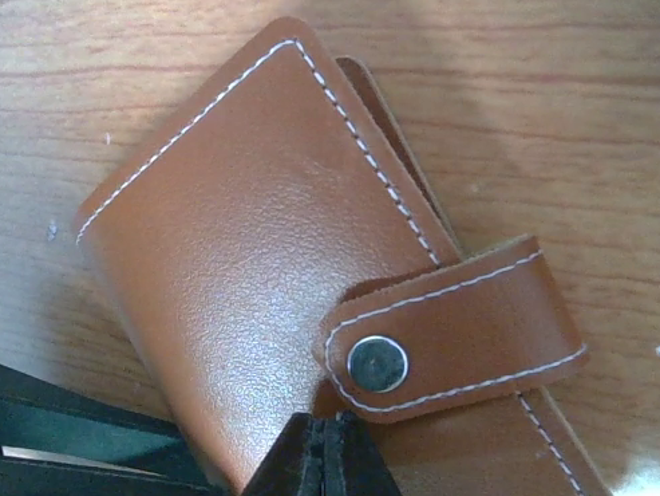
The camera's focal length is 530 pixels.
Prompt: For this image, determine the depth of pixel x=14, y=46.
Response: 13.1 cm.

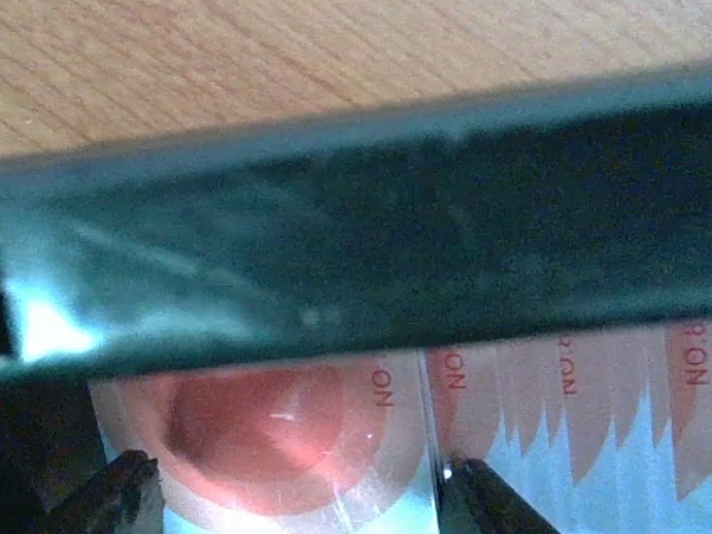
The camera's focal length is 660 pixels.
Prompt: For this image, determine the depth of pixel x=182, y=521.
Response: 10.1 cm.

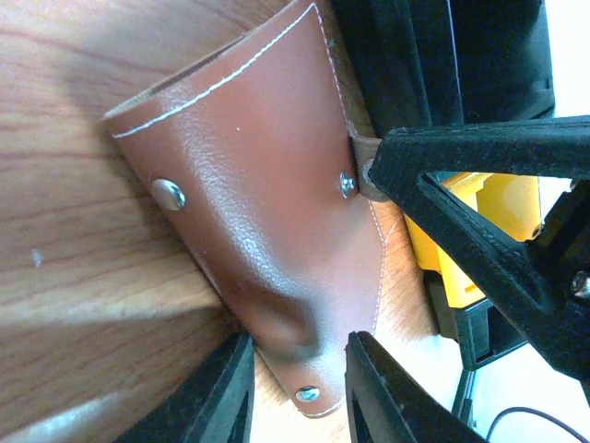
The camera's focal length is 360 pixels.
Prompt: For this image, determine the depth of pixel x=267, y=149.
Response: 7.1 cm.

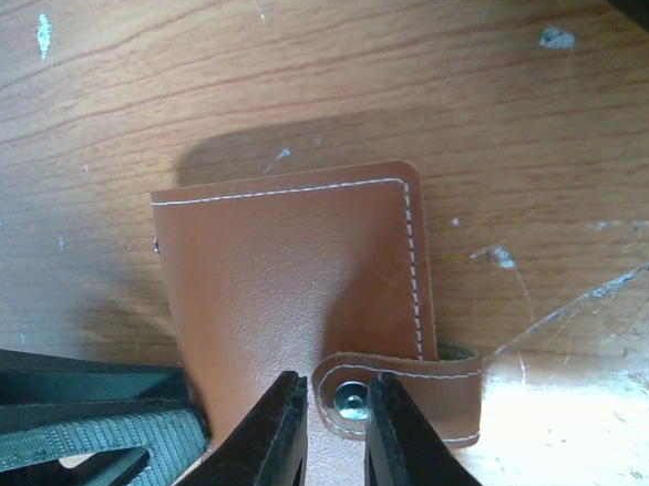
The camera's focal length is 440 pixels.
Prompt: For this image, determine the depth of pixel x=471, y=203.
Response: 9.9 cm.

